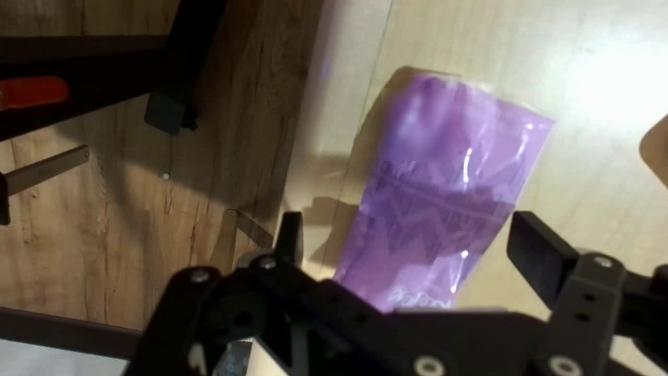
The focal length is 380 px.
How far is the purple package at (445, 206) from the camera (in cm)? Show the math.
Real size ≈ 5.9 cm
Opposite edges: (371, 174), (499, 229)
Size in the image = √((499 − 371)² + (229 − 174)²) = 139 px
Distance = focal length × real size / size in the image = 380 × 5.9 / 139 = 16.1 cm
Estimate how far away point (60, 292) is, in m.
1.141
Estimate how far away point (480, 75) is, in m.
0.162
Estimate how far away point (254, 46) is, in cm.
87.6
